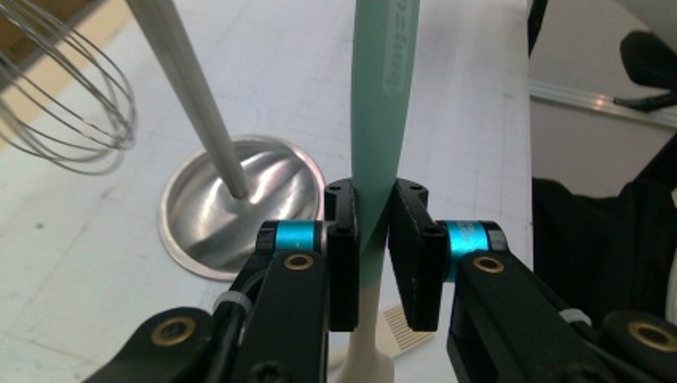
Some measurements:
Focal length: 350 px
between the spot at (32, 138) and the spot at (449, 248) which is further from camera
The spot at (32, 138).
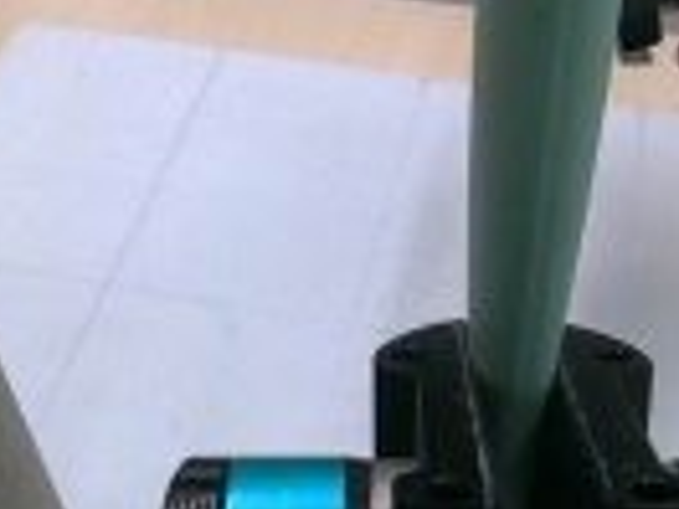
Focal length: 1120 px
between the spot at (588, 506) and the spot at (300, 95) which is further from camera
The spot at (300, 95).
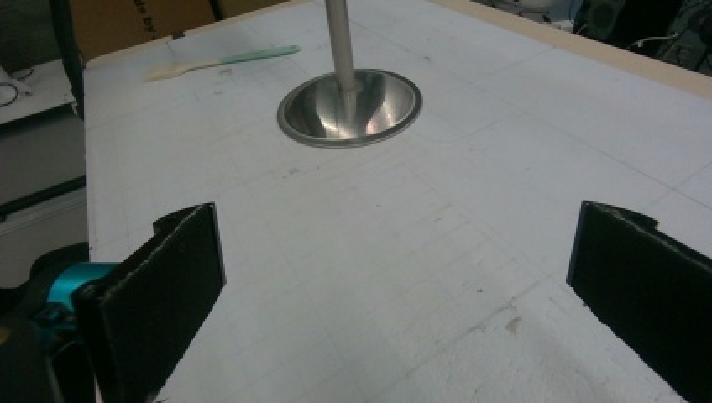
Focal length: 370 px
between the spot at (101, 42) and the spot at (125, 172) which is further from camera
The spot at (101, 42).
